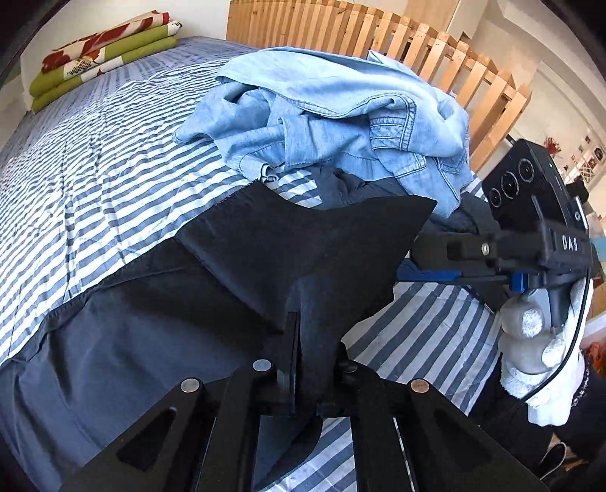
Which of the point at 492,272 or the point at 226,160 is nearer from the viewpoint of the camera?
the point at 492,272

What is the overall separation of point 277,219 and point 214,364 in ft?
0.44

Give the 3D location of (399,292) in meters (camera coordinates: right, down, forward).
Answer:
(0.087, 0.033, 0.199)

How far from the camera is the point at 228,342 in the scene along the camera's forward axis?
0.15m

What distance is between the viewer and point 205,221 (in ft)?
0.64

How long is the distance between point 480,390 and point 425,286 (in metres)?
0.13

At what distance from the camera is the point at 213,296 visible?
169mm

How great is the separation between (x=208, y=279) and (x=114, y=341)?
101 millimetres

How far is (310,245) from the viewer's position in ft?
0.65

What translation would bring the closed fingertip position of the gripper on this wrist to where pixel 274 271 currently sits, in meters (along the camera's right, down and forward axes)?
(-0.023, -0.023, 0.053)

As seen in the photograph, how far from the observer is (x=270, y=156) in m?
0.24

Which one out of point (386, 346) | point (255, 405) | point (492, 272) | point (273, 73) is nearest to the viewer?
point (255, 405)

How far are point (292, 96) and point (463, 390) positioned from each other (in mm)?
341

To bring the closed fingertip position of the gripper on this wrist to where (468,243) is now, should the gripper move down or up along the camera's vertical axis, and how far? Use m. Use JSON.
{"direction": "up", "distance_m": 0.043}

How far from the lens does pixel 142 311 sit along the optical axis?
5.87 inches

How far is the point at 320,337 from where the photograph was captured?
92 millimetres

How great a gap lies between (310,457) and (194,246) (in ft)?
0.62

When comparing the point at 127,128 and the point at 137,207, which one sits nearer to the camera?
the point at 137,207

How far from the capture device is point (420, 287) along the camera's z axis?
206 mm

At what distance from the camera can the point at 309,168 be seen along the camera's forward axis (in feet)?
0.82

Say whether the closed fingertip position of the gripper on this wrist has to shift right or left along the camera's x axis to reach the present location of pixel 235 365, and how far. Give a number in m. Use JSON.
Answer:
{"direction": "left", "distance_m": 0.046}

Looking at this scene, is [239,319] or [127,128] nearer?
[239,319]

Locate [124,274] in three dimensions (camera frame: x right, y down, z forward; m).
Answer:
(-0.151, 0.016, 0.155)

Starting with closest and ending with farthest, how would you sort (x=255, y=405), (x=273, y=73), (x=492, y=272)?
(x=255, y=405) < (x=492, y=272) < (x=273, y=73)

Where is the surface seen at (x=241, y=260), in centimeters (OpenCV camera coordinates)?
(-4.9, 0.4, 18.4)

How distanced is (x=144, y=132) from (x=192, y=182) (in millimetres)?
163

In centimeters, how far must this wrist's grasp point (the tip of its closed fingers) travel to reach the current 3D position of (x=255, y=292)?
5.5
